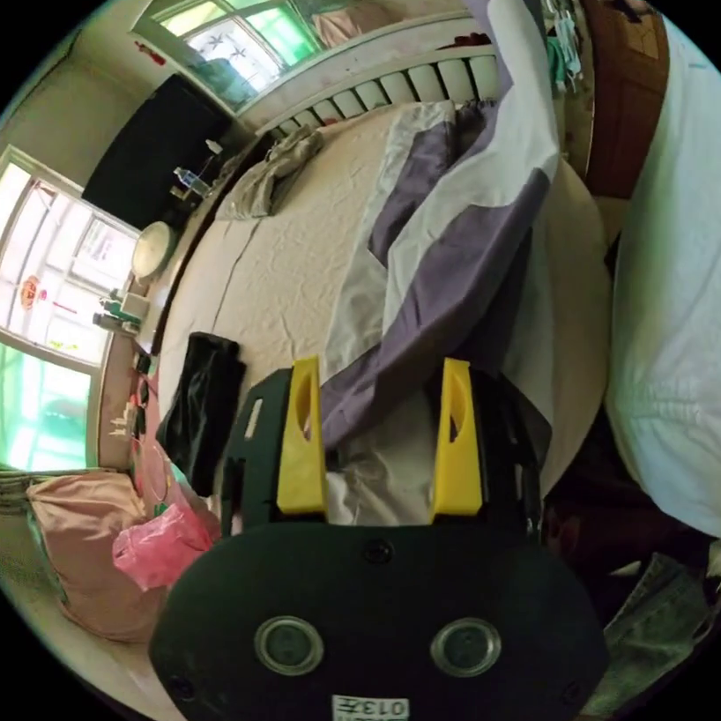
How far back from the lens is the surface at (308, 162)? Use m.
around 0.643 meters
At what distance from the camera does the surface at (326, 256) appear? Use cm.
around 45.9 centimeters
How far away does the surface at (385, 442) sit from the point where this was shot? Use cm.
around 28.5 centimeters
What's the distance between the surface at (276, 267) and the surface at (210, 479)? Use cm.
around 50.8 centimeters
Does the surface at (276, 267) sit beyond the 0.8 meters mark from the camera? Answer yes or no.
no
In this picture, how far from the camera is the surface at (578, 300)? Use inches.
around 8.6 inches
